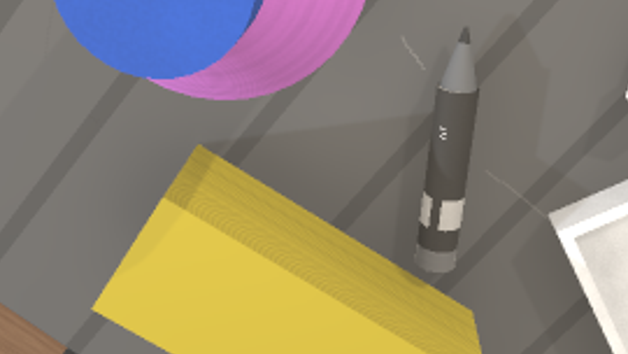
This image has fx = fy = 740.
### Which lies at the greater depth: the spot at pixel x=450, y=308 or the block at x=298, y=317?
The spot at pixel x=450, y=308

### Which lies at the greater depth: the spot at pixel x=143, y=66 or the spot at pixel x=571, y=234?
The spot at pixel x=571, y=234

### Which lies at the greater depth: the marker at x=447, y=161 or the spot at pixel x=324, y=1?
The marker at x=447, y=161

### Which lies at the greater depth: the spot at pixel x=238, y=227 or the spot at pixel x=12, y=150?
The spot at pixel x=12, y=150

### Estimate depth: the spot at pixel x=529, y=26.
250 millimetres

